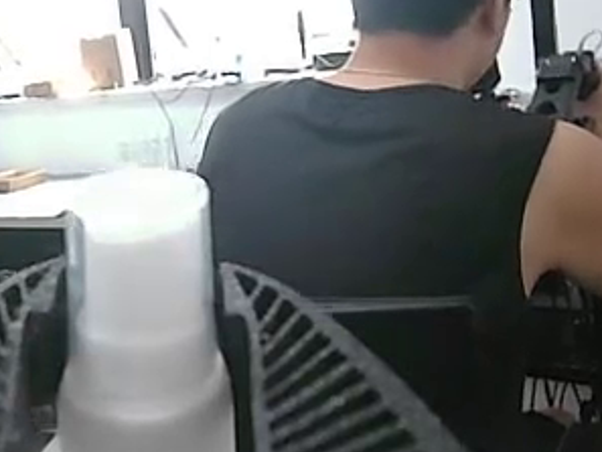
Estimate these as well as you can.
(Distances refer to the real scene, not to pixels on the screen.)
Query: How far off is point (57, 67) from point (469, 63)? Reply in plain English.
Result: Roughly 2.2 m.
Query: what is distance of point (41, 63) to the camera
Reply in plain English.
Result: Close to 2.9 m.
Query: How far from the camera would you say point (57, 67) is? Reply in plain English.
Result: About 2.8 m.
